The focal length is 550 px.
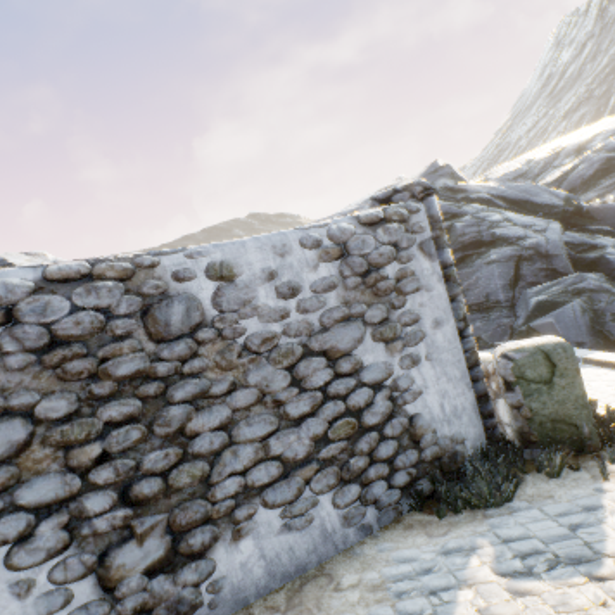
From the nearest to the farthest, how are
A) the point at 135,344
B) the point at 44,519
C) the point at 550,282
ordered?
1. the point at 44,519
2. the point at 135,344
3. the point at 550,282

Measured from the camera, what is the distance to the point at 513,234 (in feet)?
49.2

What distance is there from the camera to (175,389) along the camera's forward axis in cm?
430

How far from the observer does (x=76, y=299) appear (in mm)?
3919

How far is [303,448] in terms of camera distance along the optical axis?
497cm

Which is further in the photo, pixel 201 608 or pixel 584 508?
pixel 584 508

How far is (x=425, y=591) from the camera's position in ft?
13.8

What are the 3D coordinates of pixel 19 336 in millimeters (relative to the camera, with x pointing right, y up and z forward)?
(-2039, -207, 3630)

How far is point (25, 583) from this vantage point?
11.3ft

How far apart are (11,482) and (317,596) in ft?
8.10

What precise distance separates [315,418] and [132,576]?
2.04 metres

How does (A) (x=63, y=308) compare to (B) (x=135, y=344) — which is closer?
(A) (x=63, y=308)

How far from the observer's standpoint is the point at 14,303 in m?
3.64

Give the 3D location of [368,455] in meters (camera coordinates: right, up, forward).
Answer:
(0.54, -1.40, 5.43)

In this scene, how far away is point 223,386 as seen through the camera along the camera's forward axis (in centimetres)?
457

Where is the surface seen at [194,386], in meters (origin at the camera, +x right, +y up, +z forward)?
(-0.94, -0.64, 4.41)

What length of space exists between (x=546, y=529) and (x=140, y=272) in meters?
3.84

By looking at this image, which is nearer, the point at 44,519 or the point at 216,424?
the point at 44,519

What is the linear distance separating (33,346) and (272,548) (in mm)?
2554

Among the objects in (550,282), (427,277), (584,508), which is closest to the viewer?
(584,508)

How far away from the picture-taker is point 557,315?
42.7 ft

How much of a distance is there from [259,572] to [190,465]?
1.07 m

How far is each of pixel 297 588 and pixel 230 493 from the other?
0.94 m
